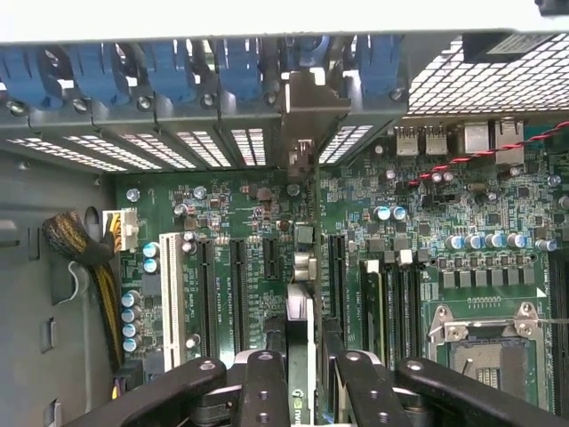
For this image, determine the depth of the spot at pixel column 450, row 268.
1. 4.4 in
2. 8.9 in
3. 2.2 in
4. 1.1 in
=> 2
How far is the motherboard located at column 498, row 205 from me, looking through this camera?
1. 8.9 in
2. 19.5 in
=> 1
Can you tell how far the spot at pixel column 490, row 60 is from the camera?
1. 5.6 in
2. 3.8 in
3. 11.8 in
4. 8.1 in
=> 2
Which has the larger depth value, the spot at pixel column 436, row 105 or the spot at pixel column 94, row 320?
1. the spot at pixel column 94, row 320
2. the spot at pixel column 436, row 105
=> 1
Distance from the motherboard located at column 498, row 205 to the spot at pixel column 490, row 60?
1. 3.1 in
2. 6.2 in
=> 2
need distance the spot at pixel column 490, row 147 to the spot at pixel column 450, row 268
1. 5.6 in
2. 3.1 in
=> 2
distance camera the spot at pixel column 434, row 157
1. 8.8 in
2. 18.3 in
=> 1
